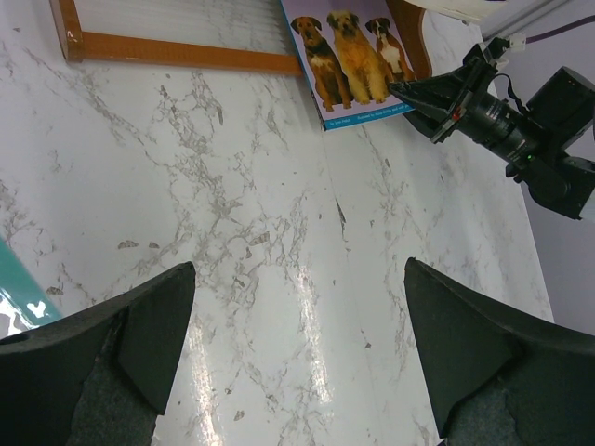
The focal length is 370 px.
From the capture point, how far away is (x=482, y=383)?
85 millimetres

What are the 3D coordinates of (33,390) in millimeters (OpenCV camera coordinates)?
(-45, 28, 60)

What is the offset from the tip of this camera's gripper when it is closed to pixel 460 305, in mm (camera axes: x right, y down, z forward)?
(44, 3, -53)

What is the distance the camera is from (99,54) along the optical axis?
0.30 metres

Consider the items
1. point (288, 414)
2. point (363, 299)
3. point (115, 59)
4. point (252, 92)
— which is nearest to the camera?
point (115, 59)

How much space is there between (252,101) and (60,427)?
38.2cm

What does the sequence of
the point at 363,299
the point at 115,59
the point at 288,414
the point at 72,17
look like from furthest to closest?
the point at 363,299 → the point at 288,414 → the point at 115,59 → the point at 72,17

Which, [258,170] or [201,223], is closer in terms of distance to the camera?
[201,223]

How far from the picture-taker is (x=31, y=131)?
0.28 meters

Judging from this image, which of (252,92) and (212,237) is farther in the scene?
(252,92)

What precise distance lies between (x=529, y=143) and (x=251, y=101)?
1.112ft

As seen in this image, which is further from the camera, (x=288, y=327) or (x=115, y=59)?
(x=288, y=327)

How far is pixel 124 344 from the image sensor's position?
0.294 ft

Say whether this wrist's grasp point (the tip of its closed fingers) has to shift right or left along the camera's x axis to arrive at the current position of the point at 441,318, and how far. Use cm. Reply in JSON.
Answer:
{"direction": "right", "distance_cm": 4.3}

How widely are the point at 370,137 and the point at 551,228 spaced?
0.53m

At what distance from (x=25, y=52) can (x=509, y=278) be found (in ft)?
2.42

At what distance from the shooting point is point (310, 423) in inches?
14.70

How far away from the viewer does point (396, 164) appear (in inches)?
20.91

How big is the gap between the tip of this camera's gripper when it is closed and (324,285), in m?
0.27

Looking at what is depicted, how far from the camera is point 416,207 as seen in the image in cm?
53.8

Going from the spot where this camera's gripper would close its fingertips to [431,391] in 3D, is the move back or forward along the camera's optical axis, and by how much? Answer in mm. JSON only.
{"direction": "back", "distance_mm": 31}

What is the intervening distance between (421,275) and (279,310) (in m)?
0.27

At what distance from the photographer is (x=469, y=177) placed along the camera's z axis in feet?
2.10

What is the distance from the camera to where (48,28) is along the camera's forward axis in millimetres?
304

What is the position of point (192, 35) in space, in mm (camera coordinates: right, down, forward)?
(-116, -198, 380)

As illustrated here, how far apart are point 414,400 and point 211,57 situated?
468mm

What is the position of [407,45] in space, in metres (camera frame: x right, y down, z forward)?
(0.168, -0.288, 0.581)
